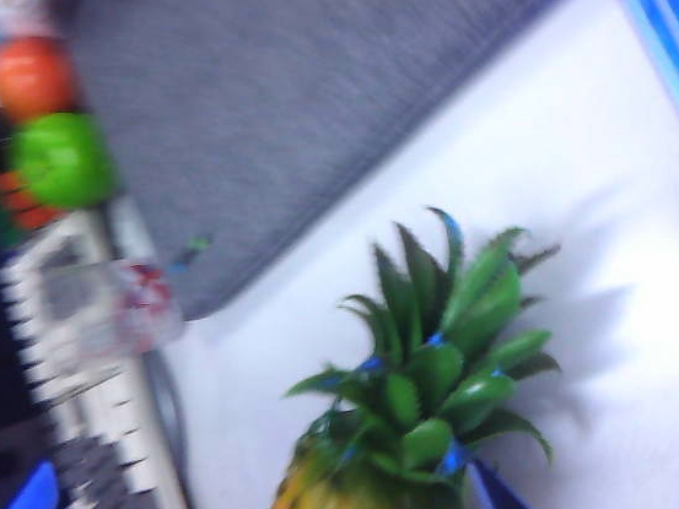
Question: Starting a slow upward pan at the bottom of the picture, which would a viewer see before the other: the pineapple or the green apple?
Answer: the pineapple

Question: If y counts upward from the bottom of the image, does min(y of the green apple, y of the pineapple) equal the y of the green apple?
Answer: no

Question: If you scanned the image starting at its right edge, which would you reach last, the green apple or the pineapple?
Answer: the green apple

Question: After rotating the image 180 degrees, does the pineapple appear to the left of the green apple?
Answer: yes

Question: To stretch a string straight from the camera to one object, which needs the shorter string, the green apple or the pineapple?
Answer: the pineapple

